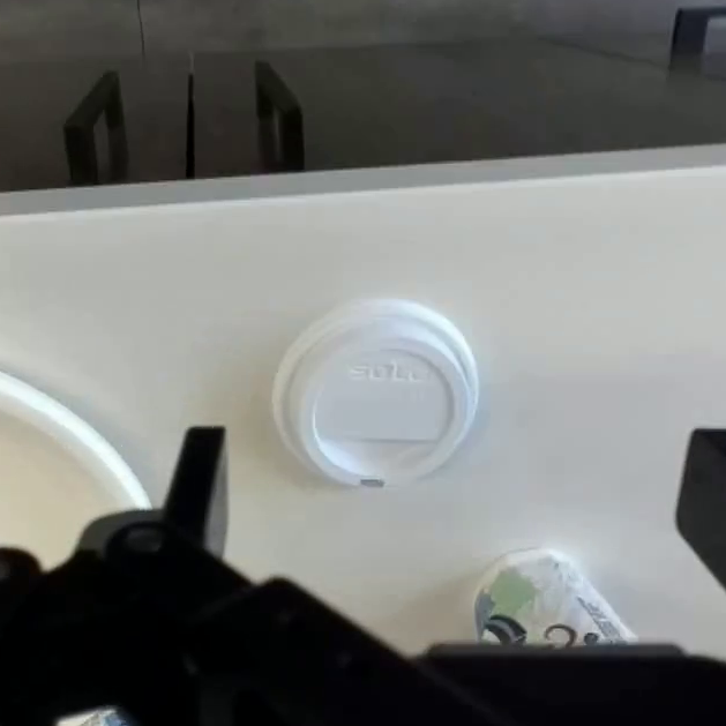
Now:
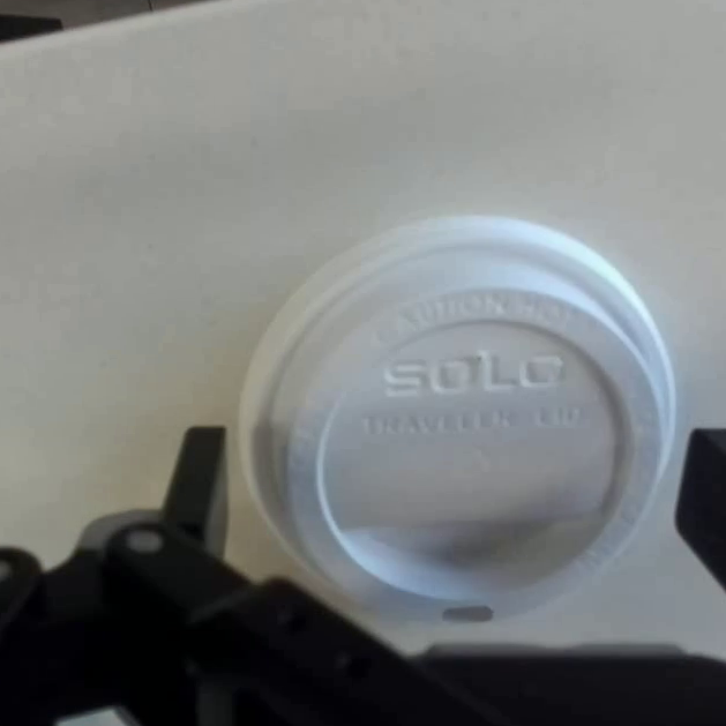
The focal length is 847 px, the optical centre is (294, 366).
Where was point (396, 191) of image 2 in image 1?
[364, 286]
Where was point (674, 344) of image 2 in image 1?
[480, 368]
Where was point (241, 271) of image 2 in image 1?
[288, 314]
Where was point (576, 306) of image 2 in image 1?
[436, 348]
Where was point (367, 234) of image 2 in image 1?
[348, 304]
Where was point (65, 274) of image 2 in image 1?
[207, 306]
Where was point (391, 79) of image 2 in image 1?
[368, 239]
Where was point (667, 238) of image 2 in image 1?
[481, 320]
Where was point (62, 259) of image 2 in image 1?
[207, 299]
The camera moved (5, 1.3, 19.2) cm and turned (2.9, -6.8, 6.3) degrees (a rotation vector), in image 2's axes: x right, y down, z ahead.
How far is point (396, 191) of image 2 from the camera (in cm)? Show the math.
Match in image 1: (364, 286)
Lens distortion: small
Without the rotation = (364, 286) rotated by (-2.9, 6.8, -6.3) degrees = (459, 315)
Disparity in y = 315 - 191 = 124 px
Pixels from centre = 315 - 366 = -51 px
Depth = (focal length * move down - pixels from centre * move ahead) / disparity = (847 * 1.3 - (-51) * 19.2) / 124 = (1101.1 - (-979.2)) / 124 = 2080.3 / 124 = 16.8 cm
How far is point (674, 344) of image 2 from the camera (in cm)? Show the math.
Match in image 1: (480, 368)
Lens distortion: small
Without the rotation = (480, 368) rotated by (-2.9, 6.8, -6.3) degrees = (590, 385)
Disparity in x = 590 - 674 = -84 px
Pixels from centre = 590 - 294 = 296 px
Depth = (focal length * move right - pixels from centre * move ahead) / disparity = (847 * 5 - 296 * 19.2) / (-84) = (4235 - 5683.2) / (-84) = -1448.2 / (-84) = 17.2 cm
